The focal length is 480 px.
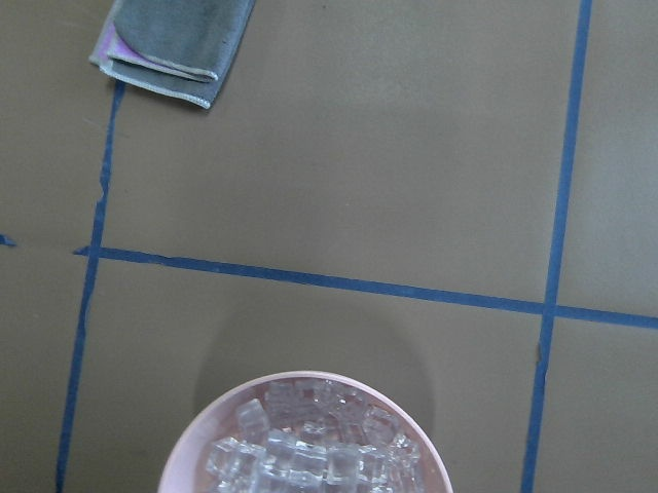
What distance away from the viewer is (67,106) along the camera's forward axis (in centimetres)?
43.6

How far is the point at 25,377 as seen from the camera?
427 millimetres

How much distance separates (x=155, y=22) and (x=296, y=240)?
0.231 m

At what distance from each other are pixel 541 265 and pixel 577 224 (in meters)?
0.047

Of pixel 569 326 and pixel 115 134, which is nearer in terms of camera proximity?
pixel 569 326

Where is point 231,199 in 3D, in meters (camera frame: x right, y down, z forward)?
(-0.088, -0.040, 0.424)

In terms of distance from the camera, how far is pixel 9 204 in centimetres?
43.4

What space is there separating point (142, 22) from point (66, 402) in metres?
0.346

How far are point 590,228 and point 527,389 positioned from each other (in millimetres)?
148

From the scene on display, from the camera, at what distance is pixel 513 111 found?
414mm

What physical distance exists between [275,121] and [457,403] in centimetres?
29.3

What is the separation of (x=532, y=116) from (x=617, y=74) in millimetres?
82

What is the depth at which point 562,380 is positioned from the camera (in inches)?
15.85

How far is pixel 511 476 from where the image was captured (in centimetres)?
40.2

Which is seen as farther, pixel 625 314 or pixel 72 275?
pixel 72 275

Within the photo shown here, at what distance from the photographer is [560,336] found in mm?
404

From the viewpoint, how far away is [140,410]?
0.419m

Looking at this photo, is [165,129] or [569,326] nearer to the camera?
[569,326]

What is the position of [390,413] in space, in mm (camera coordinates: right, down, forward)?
(46, 130, 366)

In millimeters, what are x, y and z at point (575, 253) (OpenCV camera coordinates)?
(210, 7, 406)

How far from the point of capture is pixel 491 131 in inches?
16.32
